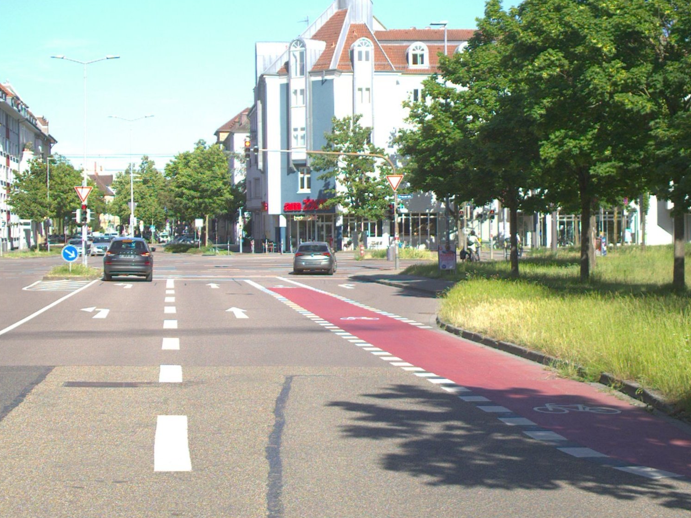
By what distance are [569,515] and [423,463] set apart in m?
2.21

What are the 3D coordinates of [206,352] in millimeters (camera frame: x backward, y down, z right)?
(-21615, 1277, -1907)

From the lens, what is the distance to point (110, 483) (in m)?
10.0

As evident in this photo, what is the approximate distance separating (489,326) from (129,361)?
8.10 metres

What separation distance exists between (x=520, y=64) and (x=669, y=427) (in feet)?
103

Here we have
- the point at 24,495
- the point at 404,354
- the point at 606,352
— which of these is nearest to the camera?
the point at 24,495

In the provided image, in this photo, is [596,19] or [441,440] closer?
[441,440]

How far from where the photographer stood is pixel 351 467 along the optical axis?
10895 mm

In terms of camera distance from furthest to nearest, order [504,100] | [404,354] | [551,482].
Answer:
[504,100] → [404,354] → [551,482]

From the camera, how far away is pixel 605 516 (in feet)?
29.5

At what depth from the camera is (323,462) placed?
1102 centimetres

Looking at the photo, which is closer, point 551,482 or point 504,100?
point 551,482

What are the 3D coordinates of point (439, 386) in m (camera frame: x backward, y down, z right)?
(-16.76, 1.34, 1.00)

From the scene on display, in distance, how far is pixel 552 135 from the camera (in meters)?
42.5

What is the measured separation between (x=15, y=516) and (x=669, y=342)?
9.57 m

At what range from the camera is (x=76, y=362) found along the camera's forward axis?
1938 centimetres

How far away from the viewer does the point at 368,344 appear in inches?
949

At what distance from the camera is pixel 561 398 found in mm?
15661

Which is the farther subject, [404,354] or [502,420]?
[404,354]

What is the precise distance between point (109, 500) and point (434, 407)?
5771 millimetres

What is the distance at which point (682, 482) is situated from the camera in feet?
33.8

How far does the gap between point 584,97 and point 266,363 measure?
1934 cm

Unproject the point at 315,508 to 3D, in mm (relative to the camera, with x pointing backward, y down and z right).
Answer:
(-9186, 1441, -172)
